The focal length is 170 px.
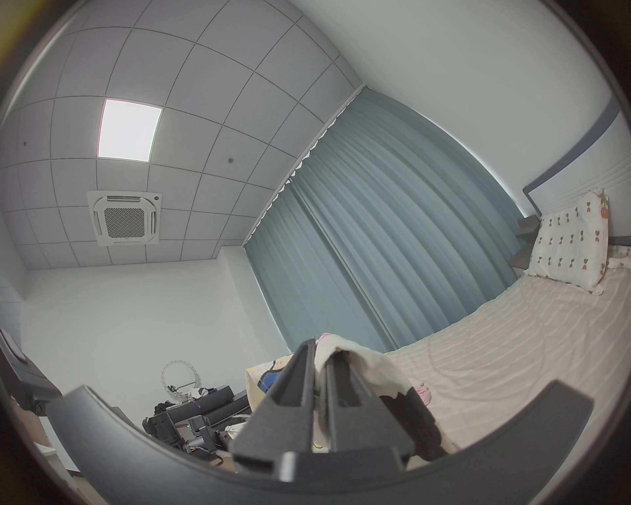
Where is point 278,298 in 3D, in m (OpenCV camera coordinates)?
(-0.587, 0.720, 2.630)

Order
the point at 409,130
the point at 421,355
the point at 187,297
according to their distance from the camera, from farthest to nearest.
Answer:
1. the point at 187,297
2. the point at 409,130
3. the point at 421,355

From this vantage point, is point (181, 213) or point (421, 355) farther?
point (181, 213)

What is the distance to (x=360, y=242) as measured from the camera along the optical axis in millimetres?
1757

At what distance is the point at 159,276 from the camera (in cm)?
215.2

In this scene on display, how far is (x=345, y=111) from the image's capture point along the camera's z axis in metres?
1.77

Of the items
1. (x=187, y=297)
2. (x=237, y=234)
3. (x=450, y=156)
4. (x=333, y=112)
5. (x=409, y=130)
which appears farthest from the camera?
(x=237, y=234)

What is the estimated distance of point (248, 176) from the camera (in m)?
2.05

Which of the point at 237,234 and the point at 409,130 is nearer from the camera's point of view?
the point at 409,130

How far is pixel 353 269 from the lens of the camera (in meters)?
1.82

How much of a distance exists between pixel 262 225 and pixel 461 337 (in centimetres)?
292.8

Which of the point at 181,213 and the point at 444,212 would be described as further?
the point at 181,213

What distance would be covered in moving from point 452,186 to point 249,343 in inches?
129.18

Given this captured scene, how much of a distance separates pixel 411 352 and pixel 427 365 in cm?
29.3

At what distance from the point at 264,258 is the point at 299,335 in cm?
136.0

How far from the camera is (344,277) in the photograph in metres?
1.88

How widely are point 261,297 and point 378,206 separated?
2.34 metres

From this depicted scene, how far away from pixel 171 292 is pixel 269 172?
240.8 centimetres

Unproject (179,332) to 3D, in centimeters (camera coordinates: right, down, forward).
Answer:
(-196.9, 115.8, 192.2)

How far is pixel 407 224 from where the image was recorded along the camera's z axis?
4.778 ft

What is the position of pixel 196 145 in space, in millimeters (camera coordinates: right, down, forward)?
(-1219, -1100, 1343)

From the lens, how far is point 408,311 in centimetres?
145.0

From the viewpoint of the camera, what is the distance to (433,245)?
4.313ft
